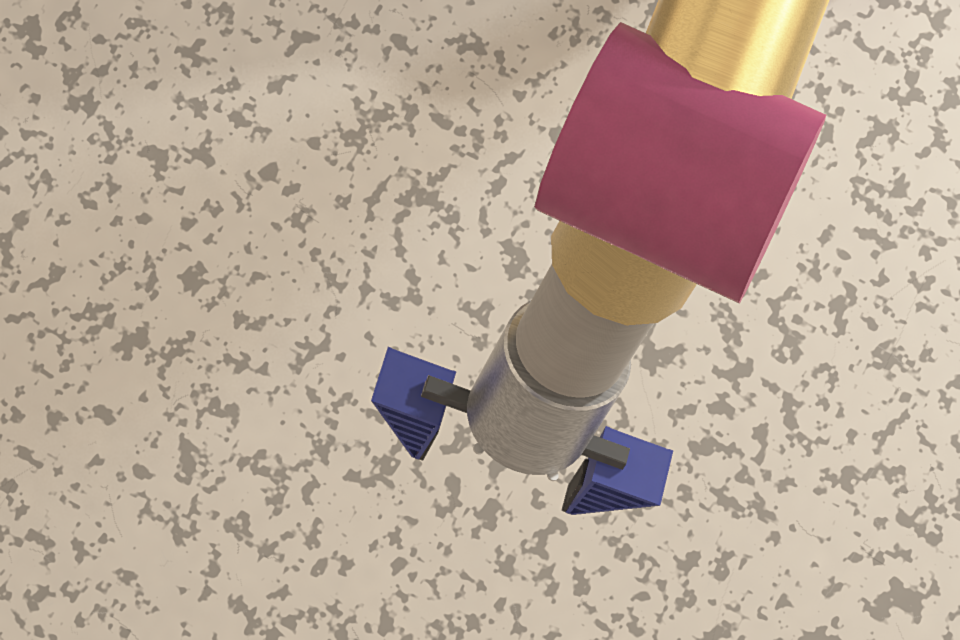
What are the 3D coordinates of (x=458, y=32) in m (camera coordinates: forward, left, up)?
(1.756, 0.013, 0.172)

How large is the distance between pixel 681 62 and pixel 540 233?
64.8 centimetres

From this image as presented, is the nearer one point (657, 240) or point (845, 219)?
point (657, 240)

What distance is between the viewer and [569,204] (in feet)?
3.559

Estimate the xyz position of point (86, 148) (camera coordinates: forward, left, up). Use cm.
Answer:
(173.8, 23.3, 10.2)

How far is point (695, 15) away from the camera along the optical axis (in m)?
1.084

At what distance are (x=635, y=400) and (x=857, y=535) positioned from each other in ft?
0.490

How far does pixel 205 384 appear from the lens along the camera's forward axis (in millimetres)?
1704

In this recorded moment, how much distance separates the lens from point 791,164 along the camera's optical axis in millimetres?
1062

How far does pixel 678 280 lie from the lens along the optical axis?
1121mm

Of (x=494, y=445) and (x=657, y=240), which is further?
(x=494, y=445)

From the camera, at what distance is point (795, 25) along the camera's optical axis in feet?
3.574

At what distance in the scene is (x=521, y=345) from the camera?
3.949ft

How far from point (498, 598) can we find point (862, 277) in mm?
286

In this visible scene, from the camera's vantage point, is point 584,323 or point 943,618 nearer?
point 584,323

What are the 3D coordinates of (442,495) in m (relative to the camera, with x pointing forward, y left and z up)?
(1.688, 0.022, -0.101)

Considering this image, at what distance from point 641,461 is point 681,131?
9.91 inches

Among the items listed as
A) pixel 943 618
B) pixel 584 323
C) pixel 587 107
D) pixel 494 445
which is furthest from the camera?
pixel 943 618

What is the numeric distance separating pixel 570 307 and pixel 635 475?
0.141 metres

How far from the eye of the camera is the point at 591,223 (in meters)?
1.089

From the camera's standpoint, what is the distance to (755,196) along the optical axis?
1061 mm

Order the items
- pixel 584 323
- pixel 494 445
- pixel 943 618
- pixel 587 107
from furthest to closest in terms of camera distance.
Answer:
pixel 943 618 > pixel 494 445 > pixel 584 323 > pixel 587 107

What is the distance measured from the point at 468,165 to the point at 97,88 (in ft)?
0.742
